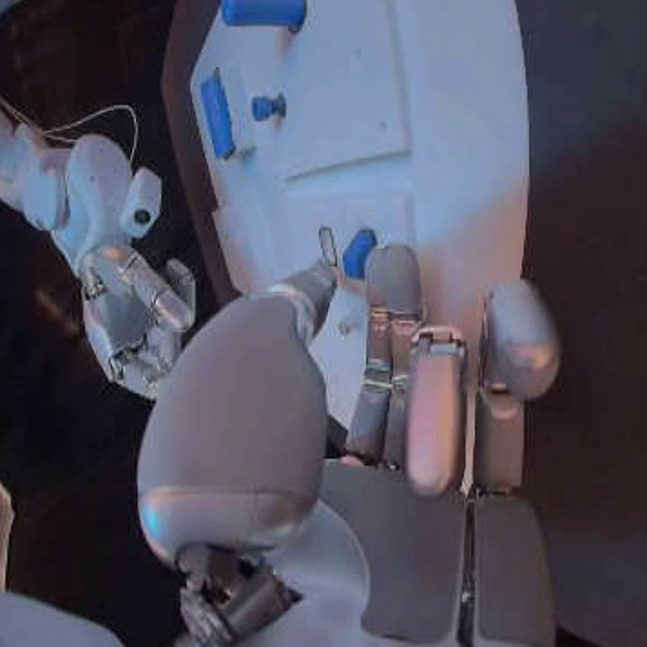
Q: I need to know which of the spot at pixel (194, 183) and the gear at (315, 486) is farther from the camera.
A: no gear visible
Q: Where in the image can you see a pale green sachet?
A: no pale green sachet in this image
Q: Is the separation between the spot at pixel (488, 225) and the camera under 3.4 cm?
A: no
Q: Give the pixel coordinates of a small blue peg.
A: (359, 252)
